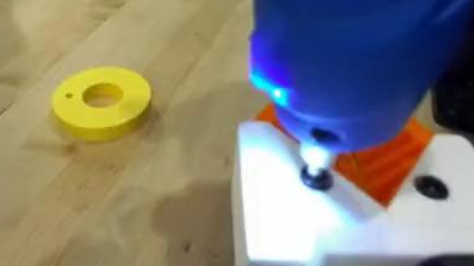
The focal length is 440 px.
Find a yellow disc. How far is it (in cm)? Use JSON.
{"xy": [103, 95], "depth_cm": 43.2}
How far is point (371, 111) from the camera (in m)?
0.124
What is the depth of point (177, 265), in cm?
29.9
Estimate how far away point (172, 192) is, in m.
0.348
